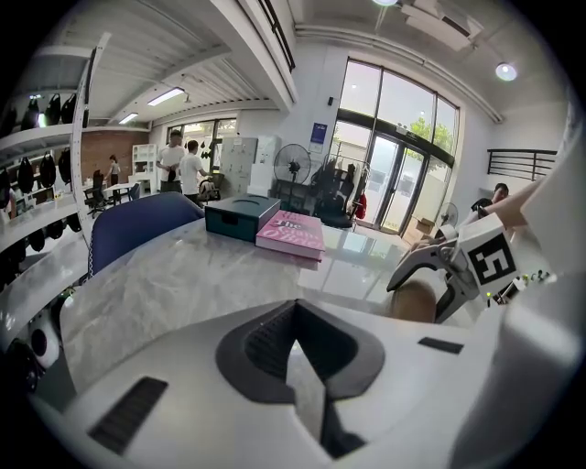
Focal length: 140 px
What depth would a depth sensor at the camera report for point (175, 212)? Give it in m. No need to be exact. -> 0.3
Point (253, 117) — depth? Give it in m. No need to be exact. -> 2.7
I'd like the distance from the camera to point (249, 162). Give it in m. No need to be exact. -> 2.8
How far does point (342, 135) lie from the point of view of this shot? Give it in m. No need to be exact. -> 2.7
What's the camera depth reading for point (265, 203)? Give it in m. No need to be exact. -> 0.4
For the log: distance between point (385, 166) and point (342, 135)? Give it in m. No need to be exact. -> 1.3
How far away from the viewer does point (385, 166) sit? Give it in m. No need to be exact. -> 2.9
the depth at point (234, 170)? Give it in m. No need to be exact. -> 2.9
